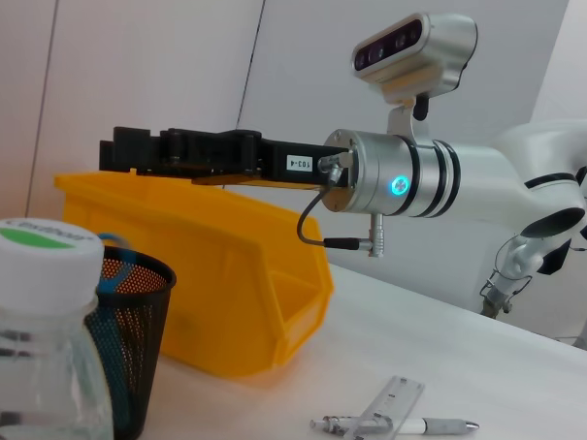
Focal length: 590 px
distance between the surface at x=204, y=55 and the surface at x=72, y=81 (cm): 23.6
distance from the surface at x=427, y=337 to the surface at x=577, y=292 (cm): 193.4
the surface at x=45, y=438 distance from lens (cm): 15.7
